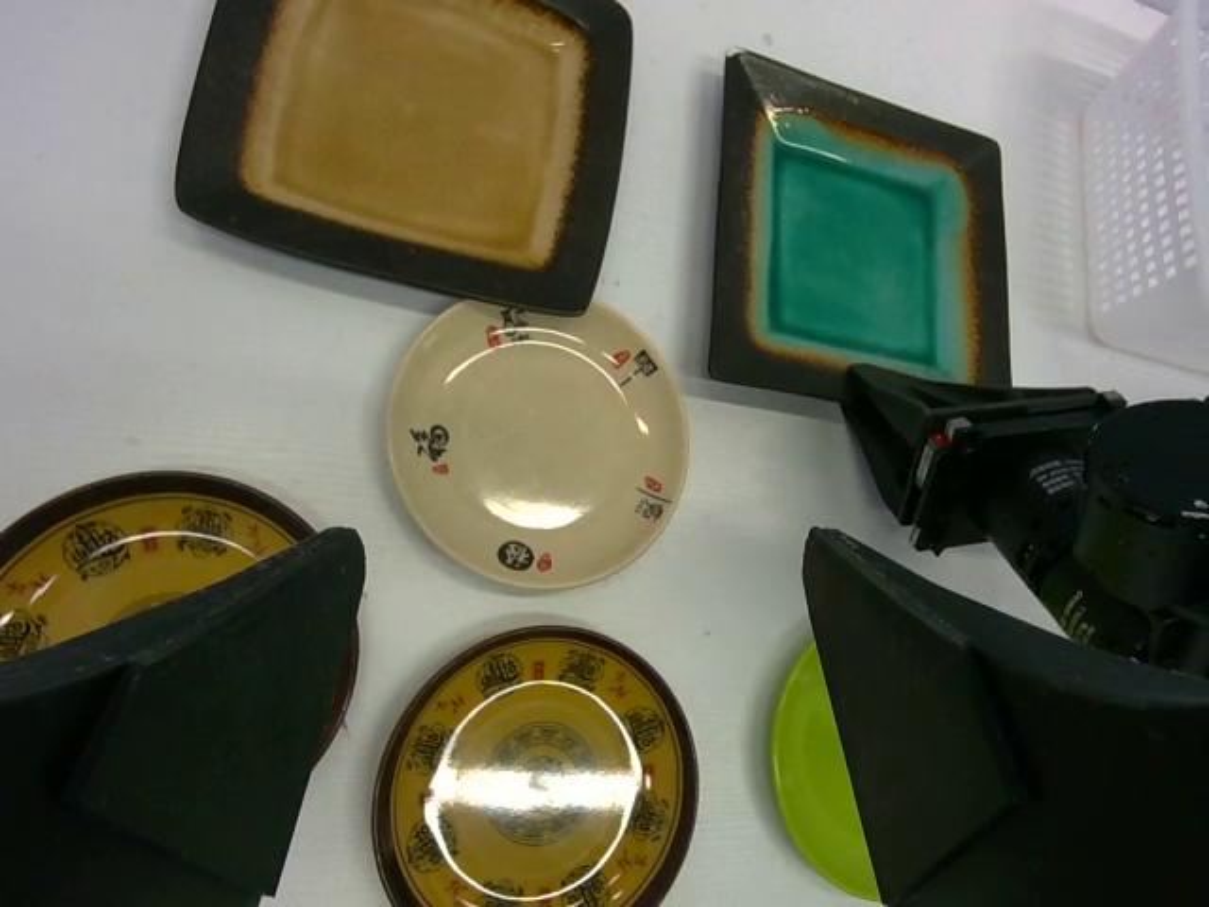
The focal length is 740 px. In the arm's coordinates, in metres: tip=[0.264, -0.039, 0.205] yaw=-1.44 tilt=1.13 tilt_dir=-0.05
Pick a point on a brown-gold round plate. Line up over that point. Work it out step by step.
Brown-gold round plate: pixel (535, 785)
Going straight down, the gripper lands at: (447, 589)
Offset right in the image ≈ 0.043 m
Offset up in the image ≈ -0.089 m
Image right, in the arm's axes = (cos(yaw), sin(yaw)) = (cos(-1.44), sin(-1.44)) = (0.130, -0.991)
Image up, in the arm's axes = (-sin(yaw), cos(yaw)) = (0.991, 0.130)
Move = offset right × image right + offset up × image up = 0.043 × (0.130, -0.991) + (-0.089) × (0.991, 0.130) = (-0.083, -0.054) m
New position = tip + move = (0.264, -0.039) + (-0.083, -0.054) = (0.181, -0.093) m
Length of the move = √((-0.083)² + (-0.054)²) = 0.099 m
Lined up to begin with (within 0.02 m)? 0.099 ≥ 0.02, so no
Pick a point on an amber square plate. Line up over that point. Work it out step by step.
Amber square plate: pixel (425, 142)
Going straight down, the gripper lands at: (447, 589)
Offset right in the image ≈ -0.021 m
Offset up in the image ≈ 0.223 m
Image right, in the arm's axes = (cos(yaw), sin(yaw)) = (cos(-1.44), sin(-1.44)) = (0.130, -0.991)
Image up, in the arm's axes = (-sin(yaw), cos(yaw)) = (0.991, 0.130)
Move = offset right × image right + offset up × image up = -0.021 × (0.130, -0.991) + 0.223 × (0.991, 0.130) = (0.218, 0.050) m
New position = tip + move = (0.264, -0.039) + (0.218, 0.050) = (0.482, 0.011) m
Length of the move = √(0.218² + 0.050²) = 0.224 m
Lined up to begin with (within 0.02 m)? 0.224 ≥ 0.02, so no
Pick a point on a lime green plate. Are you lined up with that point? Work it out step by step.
Lime green plate: pixel (817, 798)
Going straight down, the gripper lands at: (447, 589)
Offset right in the image ≈ 0.192 m
Offset up in the image ≈ -0.107 m
Image right, in the arm's axes = (cos(yaw), sin(yaw)) = (cos(-1.44), sin(-1.44)) = (0.130, -0.991)
Image up, in the arm's axes = (-sin(yaw), cos(yaw)) = (0.991, 0.130)
Move = offset right × image right + offset up × image up = 0.192 × (0.130, -0.991) + (-0.107) × (0.991, 0.130) = (-0.081, -0.204) m
New position = tip + move = (0.264, -0.039) + (-0.081, -0.204) = (0.183, -0.243) m
Length of the move = √((-0.081)² + (-0.204)²) = 0.219 m
Lined up (within 0.02 m)? 0.219 ≥ 0.02, so no
